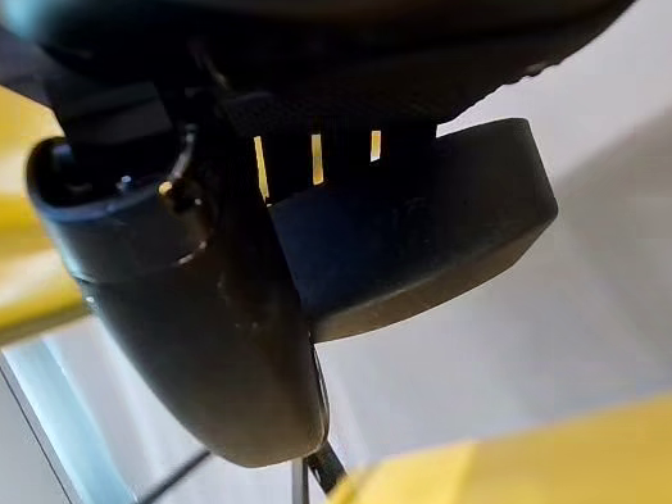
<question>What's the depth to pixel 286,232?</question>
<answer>About 3.6 inches.</answer>
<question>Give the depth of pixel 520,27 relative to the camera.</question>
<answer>About 2.2 inches.</answer>
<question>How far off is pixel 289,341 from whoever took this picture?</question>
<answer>About 2.8 inches.</answer>
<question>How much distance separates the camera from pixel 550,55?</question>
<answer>About 2.4 inches.</answer>
